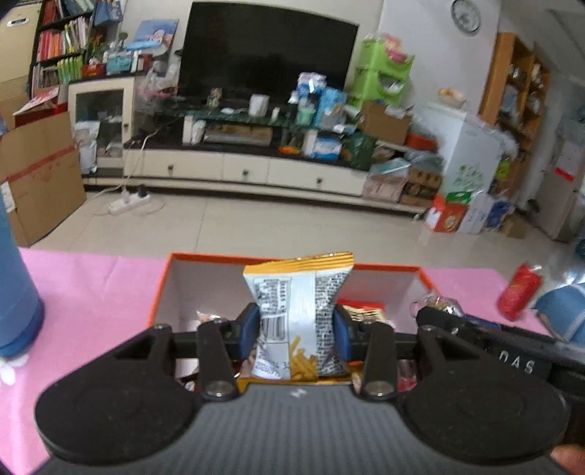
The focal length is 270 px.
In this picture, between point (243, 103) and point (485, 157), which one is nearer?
point (243, 103)

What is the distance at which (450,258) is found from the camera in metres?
1.447

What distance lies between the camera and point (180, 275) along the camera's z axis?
25.9cm

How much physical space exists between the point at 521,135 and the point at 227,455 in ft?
10.754

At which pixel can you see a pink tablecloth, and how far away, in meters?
(88, 289), 0.289 meters

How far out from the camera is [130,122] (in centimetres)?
118.1

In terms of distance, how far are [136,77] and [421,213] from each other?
2001mm

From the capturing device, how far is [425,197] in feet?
5.436

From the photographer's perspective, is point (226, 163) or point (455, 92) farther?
point (455, 92)

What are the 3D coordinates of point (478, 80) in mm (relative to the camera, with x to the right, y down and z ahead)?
(1639, -1496, 1776)

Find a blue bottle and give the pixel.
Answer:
(17, 303)

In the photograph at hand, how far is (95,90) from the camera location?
1009 mm

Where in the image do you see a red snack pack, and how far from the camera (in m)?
(519, 292), 0.390 m

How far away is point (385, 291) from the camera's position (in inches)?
12.76

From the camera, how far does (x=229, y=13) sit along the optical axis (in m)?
1.116

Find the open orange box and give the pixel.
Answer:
(205, 258)

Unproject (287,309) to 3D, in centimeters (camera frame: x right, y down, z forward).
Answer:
(-0.6, 3.2, 12.8)

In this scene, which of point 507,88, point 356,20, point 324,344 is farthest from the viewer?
point 507,88

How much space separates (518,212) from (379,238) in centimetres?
306.7

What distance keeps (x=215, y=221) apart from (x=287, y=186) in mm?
452

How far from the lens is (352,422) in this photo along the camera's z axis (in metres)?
0.050
